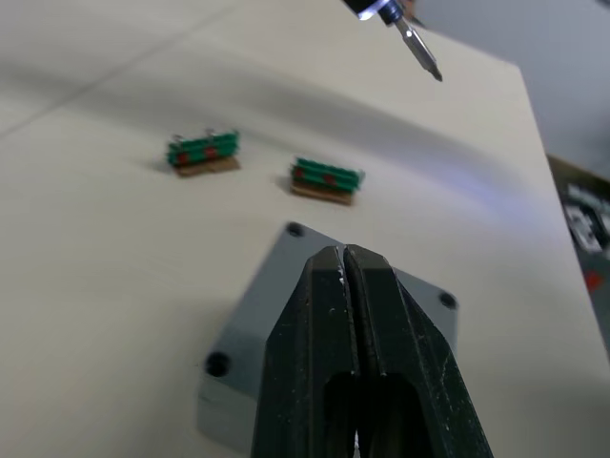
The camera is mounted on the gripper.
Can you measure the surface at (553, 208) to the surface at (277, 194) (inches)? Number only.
10.3

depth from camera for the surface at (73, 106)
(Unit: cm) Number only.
27.0

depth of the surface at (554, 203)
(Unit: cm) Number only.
35.0

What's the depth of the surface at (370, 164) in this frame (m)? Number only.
0.308

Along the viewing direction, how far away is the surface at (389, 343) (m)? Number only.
0.060

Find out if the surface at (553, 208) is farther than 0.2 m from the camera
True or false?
True

